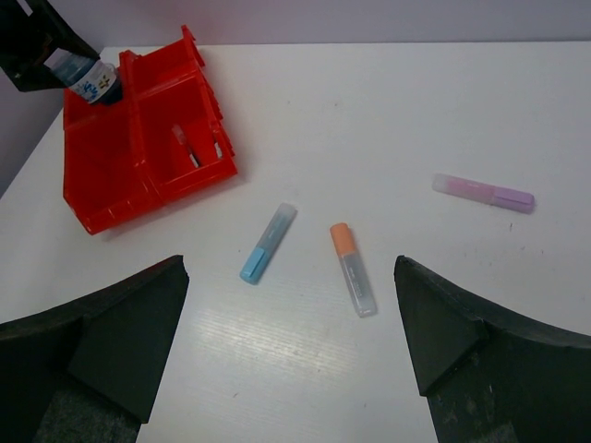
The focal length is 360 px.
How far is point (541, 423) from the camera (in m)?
0.061
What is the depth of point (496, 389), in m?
0.071
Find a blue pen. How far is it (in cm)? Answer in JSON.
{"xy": [263, 251], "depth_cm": 46.8}
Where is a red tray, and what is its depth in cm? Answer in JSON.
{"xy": [146, 163], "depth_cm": 50.4}
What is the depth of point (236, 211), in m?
0.525
